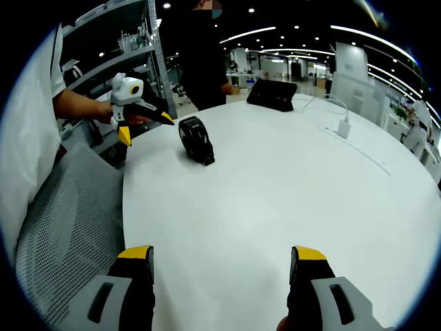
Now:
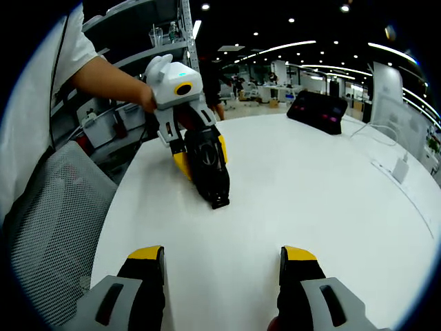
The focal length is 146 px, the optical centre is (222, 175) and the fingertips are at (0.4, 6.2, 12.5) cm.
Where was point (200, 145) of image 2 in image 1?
[193, 127]
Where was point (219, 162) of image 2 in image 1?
[208, 136]
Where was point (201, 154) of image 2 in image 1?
[194, 132]
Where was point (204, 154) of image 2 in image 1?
[197, 132]
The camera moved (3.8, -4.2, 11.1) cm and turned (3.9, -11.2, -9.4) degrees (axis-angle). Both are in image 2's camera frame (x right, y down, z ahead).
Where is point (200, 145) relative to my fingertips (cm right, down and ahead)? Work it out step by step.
Match in image 1: (193, 127)
Lens distortion: too large to triangulate
Estimated depth ~ 19.1 cm
Right of the camera = (x - centre x) * depth / focal length = (200 - 222) * 19.1 / 146 = -2.9 cm
Down from the camera = (y - centre y) * depth / focal length = (145 - 175) * 19.1 / 146 = -3.9 cm
Offset = (right, down, depth) - fingertips = (-2.9, -3.9, 19.1) - (0.4, 6.2, 12.5) = (-3.3, -10.1, 6.6) cm
Would closing now pinch that exact spot? no
